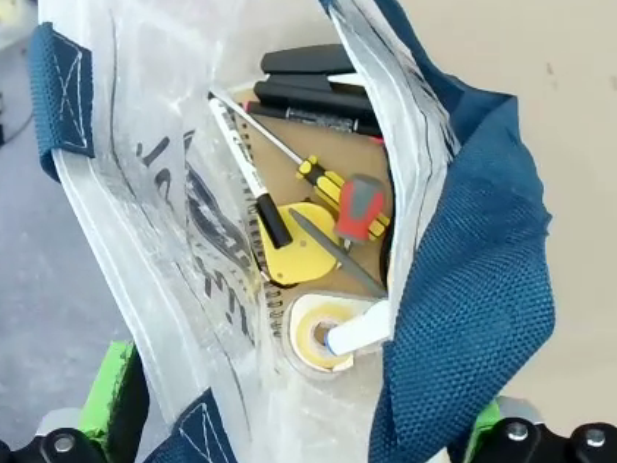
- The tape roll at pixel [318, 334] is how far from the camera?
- 41.6 cm
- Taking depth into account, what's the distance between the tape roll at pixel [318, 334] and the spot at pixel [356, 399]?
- 6.7 cm
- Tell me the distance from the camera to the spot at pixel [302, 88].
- 38.0 cm
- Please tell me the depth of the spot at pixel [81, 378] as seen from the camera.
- 147.8 cm
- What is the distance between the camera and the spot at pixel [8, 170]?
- 145.9 cm
